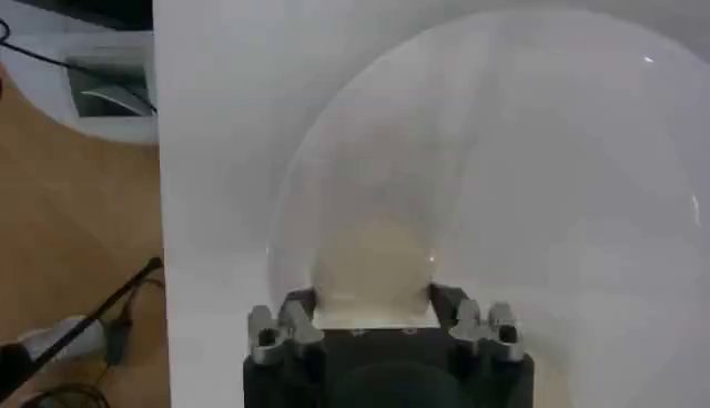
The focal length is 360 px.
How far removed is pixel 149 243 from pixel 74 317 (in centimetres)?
33.8

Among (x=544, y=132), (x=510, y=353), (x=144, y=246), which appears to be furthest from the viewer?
(x=144, y=246)

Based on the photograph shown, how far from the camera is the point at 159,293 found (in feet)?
3.440

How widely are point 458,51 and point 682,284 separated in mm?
204

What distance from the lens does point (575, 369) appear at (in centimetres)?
24.3

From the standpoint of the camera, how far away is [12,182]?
104.2 cm

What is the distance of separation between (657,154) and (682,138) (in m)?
0.015

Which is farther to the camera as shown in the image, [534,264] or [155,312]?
[155,312]

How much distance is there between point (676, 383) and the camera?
238 mm

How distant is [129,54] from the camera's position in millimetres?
721

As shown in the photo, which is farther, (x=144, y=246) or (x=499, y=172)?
(x=144, y=246)

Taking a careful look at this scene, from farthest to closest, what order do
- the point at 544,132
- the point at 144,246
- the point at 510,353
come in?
1. the point at 144,246
2. the point at 544,132
3. the point at 510,353

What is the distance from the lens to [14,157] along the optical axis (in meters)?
1.032

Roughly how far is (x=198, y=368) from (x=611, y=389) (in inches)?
11.48

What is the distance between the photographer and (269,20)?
23.0 cm

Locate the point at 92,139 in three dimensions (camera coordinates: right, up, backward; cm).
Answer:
(-74.8, 19.8, -100.9)

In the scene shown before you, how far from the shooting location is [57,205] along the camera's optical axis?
1044 mm

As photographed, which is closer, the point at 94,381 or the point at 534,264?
the point at 534,264

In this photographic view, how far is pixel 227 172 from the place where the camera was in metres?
0.244

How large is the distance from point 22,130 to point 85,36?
528 mm

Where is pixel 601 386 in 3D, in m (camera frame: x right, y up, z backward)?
(0.166, -0.120, -0.243)

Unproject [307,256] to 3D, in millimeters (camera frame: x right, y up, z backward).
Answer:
(-31, -30, -229)
